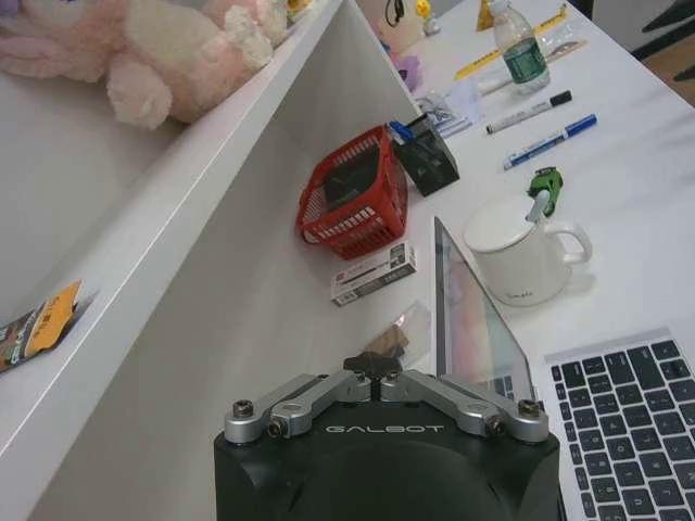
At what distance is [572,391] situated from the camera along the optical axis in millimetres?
376

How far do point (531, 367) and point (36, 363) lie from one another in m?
0.40

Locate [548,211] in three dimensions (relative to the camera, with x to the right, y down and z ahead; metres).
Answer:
(0.259, -0.071, 0.552)

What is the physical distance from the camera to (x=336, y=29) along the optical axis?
28.61 inches

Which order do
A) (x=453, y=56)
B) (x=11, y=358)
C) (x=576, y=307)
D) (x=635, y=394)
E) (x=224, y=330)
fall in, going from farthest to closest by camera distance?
(x=453, y=56) > (x=224, y=330) > (x=576, y=307) > (x=635, y=394) > (x=11, y=358)

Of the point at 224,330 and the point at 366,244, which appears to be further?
the point at 366,244

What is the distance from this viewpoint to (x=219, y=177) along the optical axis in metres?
0.26

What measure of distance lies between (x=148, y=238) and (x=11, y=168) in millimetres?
289

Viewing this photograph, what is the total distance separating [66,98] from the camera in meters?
0.47

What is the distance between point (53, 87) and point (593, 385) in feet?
2.03

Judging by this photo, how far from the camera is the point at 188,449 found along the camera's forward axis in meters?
0.44

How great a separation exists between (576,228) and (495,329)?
150 millimetres

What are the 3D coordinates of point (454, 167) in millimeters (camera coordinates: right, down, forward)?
(181, -170, 735)

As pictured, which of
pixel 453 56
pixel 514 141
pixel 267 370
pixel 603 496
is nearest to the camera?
pixel 603 496

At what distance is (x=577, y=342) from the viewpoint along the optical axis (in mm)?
416

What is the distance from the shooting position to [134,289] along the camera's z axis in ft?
0.61

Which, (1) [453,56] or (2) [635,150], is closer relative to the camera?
(2) [635,150]

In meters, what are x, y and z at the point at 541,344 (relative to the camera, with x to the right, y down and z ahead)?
(0.198, 0.081, 0.438)

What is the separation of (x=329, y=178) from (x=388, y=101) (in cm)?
18.5

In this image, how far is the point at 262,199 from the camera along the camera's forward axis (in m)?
0.71

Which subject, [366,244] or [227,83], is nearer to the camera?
[227,83]

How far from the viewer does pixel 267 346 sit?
590 millimetres

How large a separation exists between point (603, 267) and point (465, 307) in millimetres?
245
